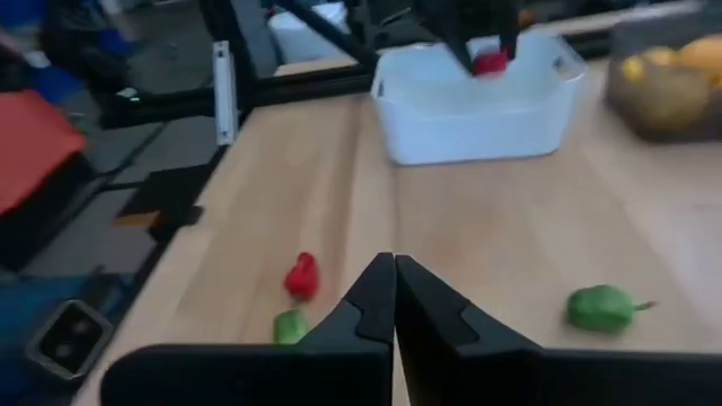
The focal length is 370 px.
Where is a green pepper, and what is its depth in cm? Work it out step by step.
Location: (602, 309)
Edges: (606, 331), (613, 287)
Size in the image = sqrt((613 - 606)^2 + (331 - 287)^2) = 45 px
True size: about 2.7 cm
Distance = focal length * true size / size in the image = 370 * 2.7 / 45 = 22.2 cm
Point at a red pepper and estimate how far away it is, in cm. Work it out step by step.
Location: (301, 277)
Edges: (293, 296), (315, 261)
Size in the image = sqrt((315 - 293)^2 + (296 - 261)^2) = 41 px
True size: about 3.1 cm
Distance = focal length * true size / size in the image = 370 * 3.1 / 41 = 28.0 cm
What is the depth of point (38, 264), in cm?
179.3
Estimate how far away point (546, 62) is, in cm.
41.0
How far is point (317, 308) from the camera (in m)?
0.280
